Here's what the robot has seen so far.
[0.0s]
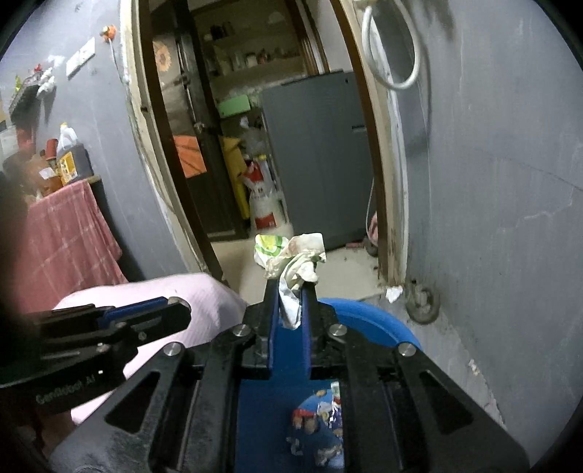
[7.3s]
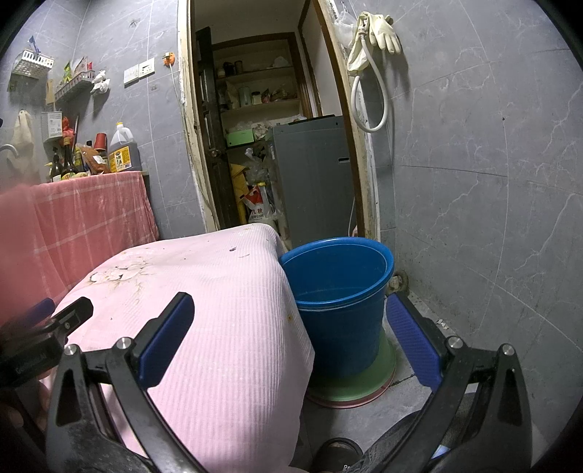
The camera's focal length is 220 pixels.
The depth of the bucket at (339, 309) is 32.8 centimetres.
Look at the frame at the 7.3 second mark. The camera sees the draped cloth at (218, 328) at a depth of 19.7 centimetres.
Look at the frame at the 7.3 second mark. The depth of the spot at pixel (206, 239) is 48.9 centimetres.
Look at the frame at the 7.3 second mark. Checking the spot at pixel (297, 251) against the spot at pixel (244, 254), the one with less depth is the spot at pixel (244, 254).
